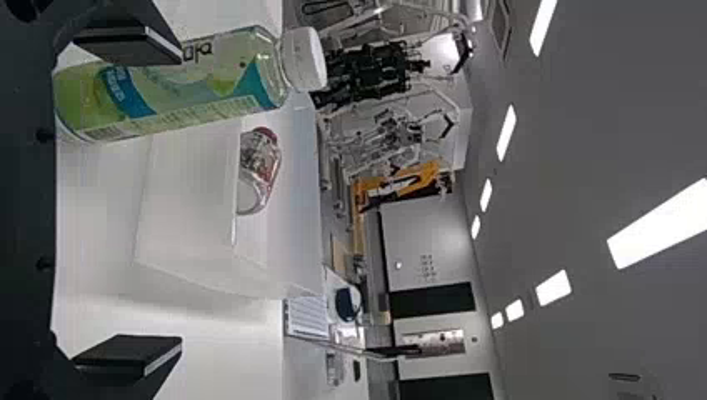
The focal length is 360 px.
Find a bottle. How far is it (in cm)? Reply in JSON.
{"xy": [242, 70], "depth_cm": 21.3}
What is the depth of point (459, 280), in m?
7.805
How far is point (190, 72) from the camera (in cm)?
21.6
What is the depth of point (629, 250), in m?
2.822
